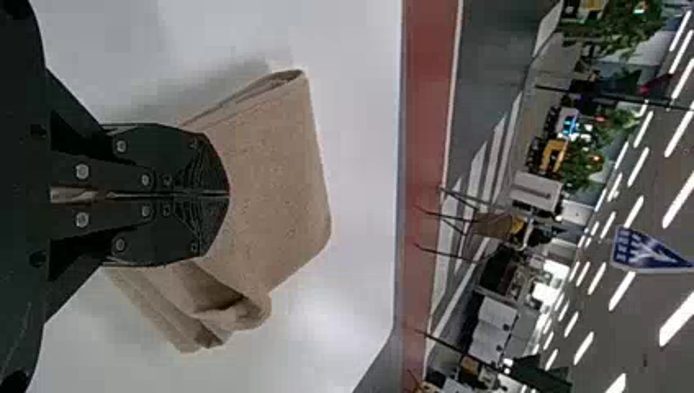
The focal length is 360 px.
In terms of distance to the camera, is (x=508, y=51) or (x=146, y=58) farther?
(x=508, y=51)

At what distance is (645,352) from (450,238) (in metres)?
2.850

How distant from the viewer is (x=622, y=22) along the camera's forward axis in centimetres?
697.7

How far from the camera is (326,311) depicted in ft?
1.818

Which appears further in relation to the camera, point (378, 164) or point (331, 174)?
point (378, 164)

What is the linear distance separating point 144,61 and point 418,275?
4092mm

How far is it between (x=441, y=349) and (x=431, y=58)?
5.591 meters

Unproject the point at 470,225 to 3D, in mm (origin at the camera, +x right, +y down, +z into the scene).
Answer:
(1235, 301, 3547)

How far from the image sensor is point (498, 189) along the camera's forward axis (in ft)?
22.743

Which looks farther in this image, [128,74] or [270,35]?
[270,35]

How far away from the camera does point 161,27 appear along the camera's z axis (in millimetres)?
234

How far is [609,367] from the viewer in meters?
5.115

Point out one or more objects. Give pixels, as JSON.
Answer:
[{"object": "towel", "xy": [282, 179]}]

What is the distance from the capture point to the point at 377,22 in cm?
42.7

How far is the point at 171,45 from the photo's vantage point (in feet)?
0.798

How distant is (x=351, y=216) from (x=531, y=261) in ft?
28.976

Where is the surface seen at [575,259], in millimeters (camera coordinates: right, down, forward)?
(5087, 1437, 7840)

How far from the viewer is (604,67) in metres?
7.477
